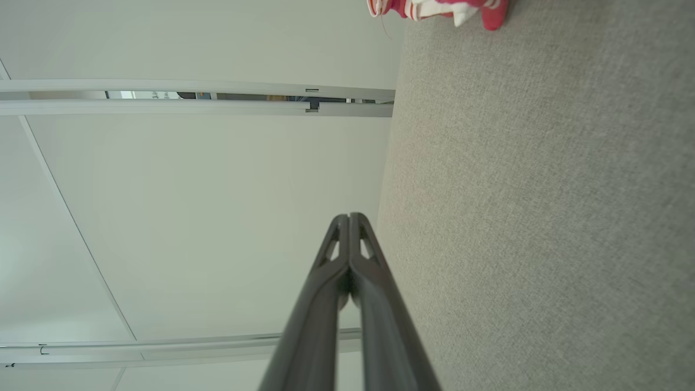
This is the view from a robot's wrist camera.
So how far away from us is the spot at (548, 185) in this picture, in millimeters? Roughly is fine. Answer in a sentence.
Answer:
In camera coordinates, the spot at (548, 185) has a depth of 164 mm.
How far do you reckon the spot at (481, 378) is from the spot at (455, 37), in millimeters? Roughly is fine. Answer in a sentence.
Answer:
Between the spot at (481, 378) and the spot at (455, 37), the distance is 283 mm.
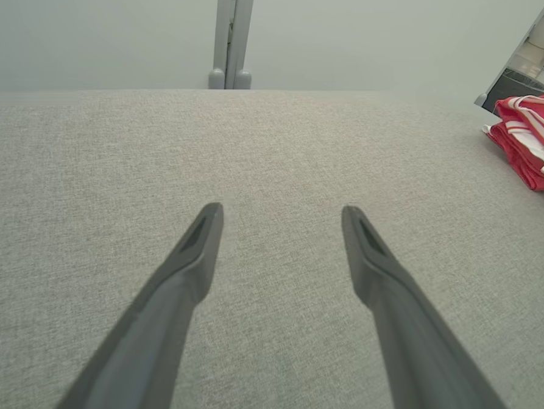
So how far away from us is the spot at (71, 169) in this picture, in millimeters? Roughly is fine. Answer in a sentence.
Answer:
In camera coordinates, the spot at (71, 169) has a depth of 222 mm.
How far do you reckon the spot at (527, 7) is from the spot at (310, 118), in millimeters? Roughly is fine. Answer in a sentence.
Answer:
Between the spot at (527, 7) and the spot at (310, 118), the distance is 1031 mm.
